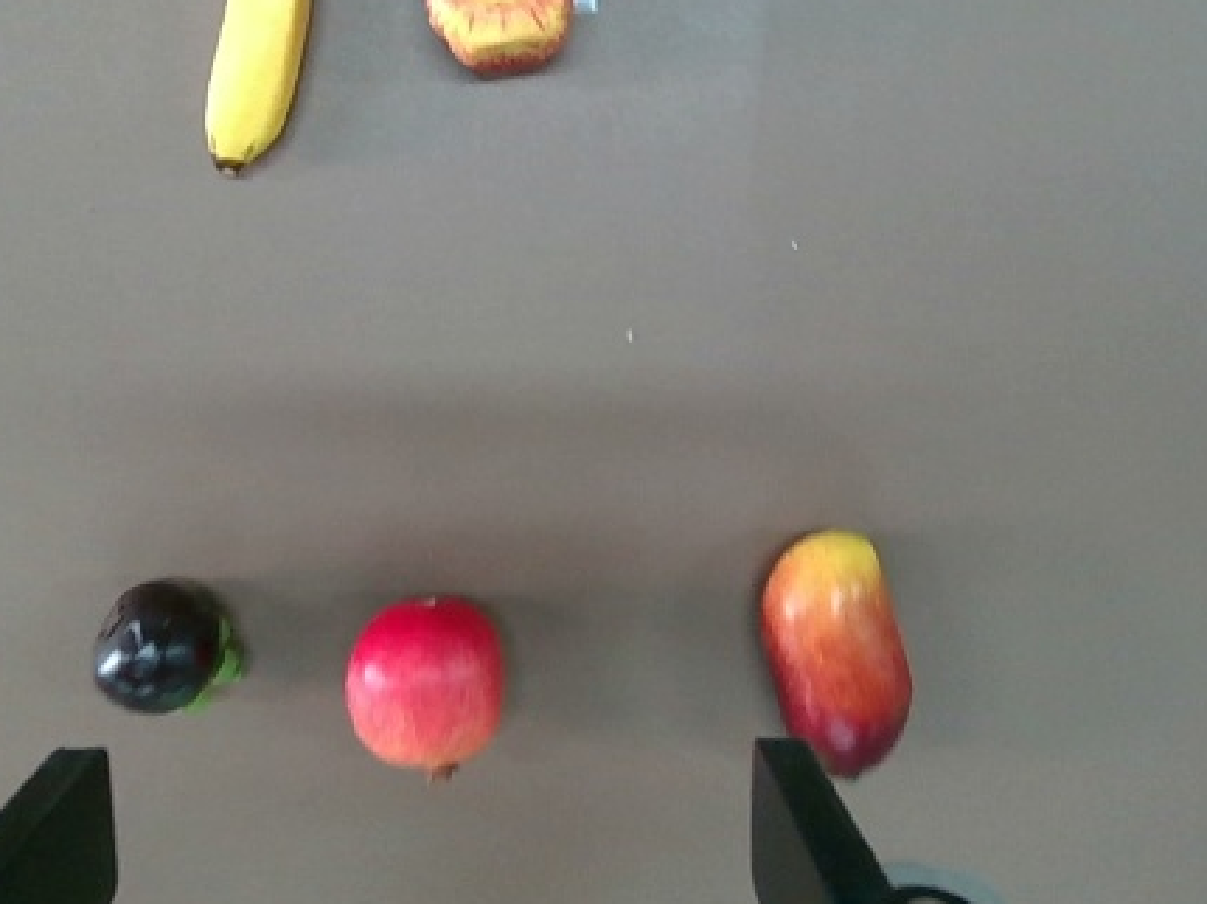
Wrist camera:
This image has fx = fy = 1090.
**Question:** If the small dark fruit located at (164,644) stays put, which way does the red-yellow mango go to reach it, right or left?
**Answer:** left

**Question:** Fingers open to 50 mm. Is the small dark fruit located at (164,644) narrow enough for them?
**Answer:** no

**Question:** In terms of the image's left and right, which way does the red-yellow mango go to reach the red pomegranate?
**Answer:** left

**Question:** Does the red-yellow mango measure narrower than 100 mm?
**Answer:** yes

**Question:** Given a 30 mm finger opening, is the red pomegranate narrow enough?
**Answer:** no

